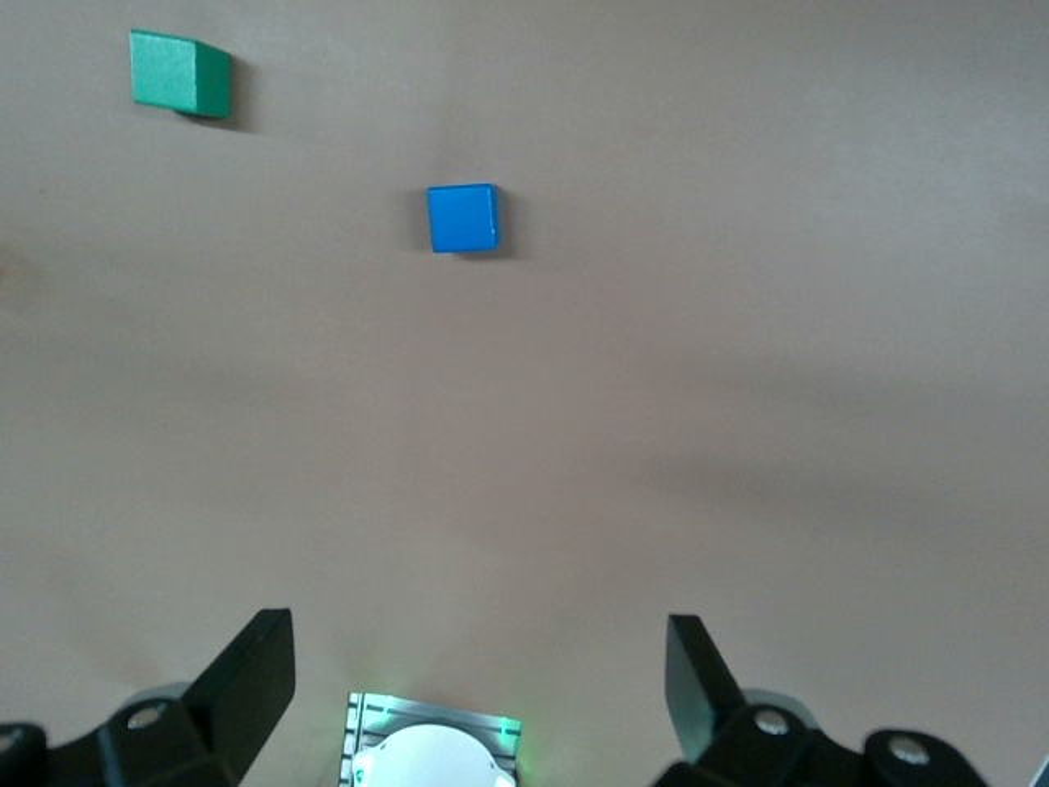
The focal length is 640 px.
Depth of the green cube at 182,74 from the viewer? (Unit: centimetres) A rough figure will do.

It's about 46 cm away.

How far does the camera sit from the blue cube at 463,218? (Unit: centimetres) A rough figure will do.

49 cm, roughly.

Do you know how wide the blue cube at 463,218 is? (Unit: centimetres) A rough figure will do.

Best guess: 6 cm.

